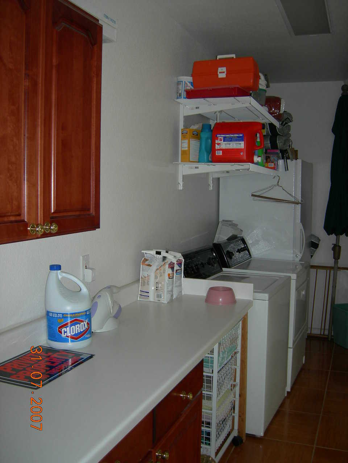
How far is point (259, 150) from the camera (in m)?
3.10
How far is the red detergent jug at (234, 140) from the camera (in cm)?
274.6
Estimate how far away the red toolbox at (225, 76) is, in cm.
259.8
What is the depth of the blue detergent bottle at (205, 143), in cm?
292.8
